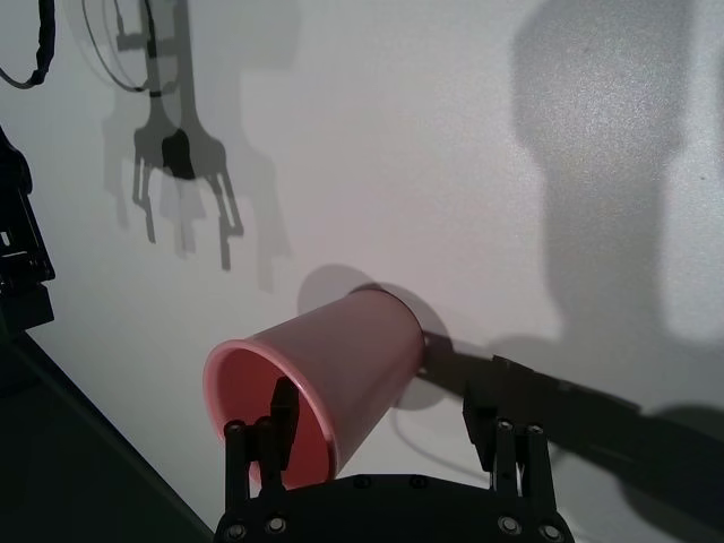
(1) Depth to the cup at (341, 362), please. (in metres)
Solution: 0.161 metres
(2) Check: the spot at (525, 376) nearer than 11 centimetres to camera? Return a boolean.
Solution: false
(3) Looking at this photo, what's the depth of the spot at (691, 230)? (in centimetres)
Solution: 14.0 centimetres
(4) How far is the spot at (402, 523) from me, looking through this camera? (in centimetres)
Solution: 10.0 centimetres
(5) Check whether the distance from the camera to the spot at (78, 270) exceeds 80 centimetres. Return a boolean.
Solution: false
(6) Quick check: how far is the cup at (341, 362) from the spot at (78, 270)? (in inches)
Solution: 14.7 inches
